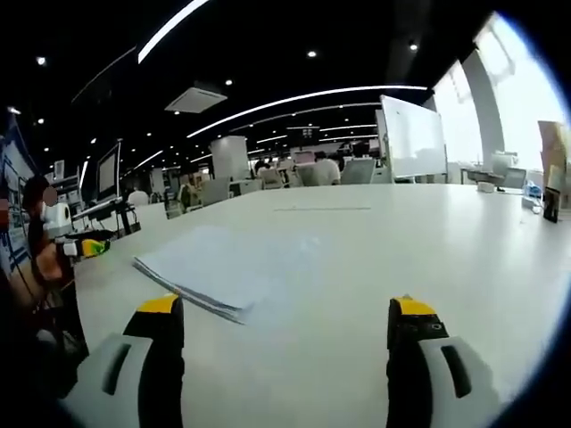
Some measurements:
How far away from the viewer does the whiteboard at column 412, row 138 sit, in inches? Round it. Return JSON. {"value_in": 43}
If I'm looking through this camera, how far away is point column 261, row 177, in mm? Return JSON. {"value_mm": 3907}
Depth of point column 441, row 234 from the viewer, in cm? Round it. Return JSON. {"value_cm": 25}
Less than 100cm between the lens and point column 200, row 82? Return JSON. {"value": false}
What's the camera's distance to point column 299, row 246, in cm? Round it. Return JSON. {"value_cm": 30}
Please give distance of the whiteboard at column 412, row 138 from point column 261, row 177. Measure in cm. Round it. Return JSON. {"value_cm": 318}
